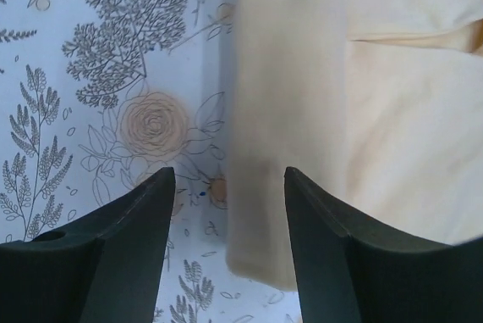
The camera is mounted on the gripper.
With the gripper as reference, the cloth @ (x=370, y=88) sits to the right.
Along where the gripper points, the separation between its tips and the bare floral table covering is 2.9 inches.
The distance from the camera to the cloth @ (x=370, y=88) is 7.9 inches.
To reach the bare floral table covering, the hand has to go left.
